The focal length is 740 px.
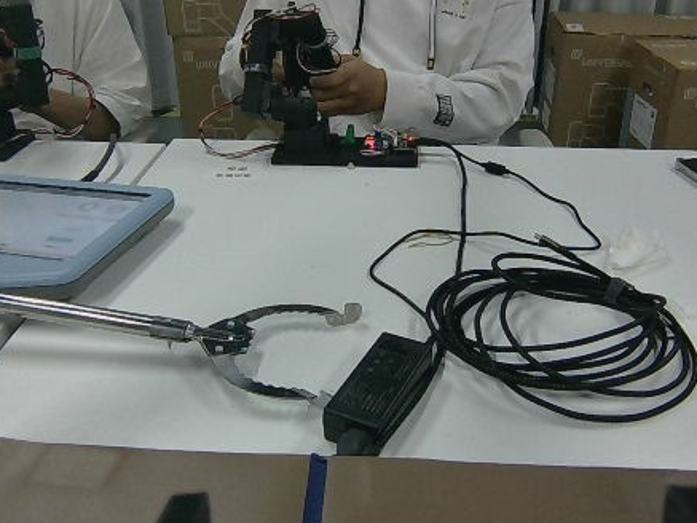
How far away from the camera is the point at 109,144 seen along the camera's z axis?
1050 mm

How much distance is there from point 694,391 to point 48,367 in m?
0.527

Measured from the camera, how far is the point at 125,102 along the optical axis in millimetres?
1254

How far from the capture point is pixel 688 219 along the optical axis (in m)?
0.838

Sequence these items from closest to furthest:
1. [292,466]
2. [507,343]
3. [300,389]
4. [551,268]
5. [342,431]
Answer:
[292,466] < [342,431] < [300,389] < [507,343] < [551,268]

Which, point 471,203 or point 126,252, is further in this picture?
point 471,203

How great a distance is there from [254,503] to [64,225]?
478 mm

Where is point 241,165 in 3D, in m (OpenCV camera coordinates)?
(-0.143, -0.129, 0.997)

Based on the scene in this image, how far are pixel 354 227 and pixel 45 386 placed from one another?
0.367 m

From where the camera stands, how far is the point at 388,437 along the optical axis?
1.748 feet

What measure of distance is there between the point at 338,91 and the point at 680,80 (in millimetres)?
1602

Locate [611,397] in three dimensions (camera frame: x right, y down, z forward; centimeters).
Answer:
(20.7, 10.7, 57.8)

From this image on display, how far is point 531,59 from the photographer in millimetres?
1397

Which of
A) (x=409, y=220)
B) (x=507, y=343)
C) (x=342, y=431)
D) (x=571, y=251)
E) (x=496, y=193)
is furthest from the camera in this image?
(x=496, y=193)

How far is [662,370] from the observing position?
23.80 inches

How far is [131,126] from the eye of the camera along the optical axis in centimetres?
127.1

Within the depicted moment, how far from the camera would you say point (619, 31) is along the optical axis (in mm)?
2725

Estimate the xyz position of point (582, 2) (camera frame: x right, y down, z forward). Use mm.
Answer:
(976, -1080, 3024)

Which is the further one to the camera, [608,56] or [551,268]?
[608,56]

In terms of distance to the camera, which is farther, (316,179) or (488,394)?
(316,179)

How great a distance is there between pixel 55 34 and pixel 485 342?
978 millimetres

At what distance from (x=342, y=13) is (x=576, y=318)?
854 millimetres

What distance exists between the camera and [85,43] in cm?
128.0
